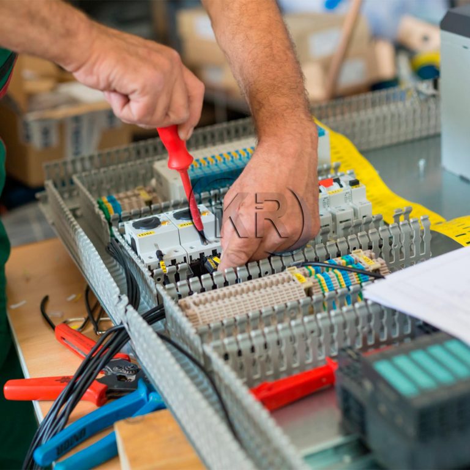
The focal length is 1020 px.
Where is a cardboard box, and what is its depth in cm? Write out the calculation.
Location: (323, 34)
Opposite edges: (290, 33), (370, 35)
Span in the image = √((370 - 290)² + (35 - 33)²) = 80 px
Real span ≈ 24.2 cm
Depth = focal length × real span / span in the image = 1020 × 24.2 / 80 = 308.6 cm
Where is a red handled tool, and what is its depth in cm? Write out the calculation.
Location: (95, 393)
Opposite edges: (3, 392), (144, 377)
Span in the image = √((144 - 3)² + (392 - 377)²) = 142 px
Real span ≈ 17.2 cm
Depth = focal length × real span / span in the image = 1020 × 17.2 / 142 = 123.5 cm
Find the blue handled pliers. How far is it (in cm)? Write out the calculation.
Location: (93, 426)
Opposite edges: (41, 465), (156, 391)
Span in the image = √((156 - 41)² + (465 - 391)²) = 137 px
Real span ≈ 15.6 cm
Depth = focal length × real span / span in the image = 1020 × 15.6 / 137 = 116.1 cm
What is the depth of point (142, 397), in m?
1.188
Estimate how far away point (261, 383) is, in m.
1.104
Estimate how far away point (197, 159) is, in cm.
155.4
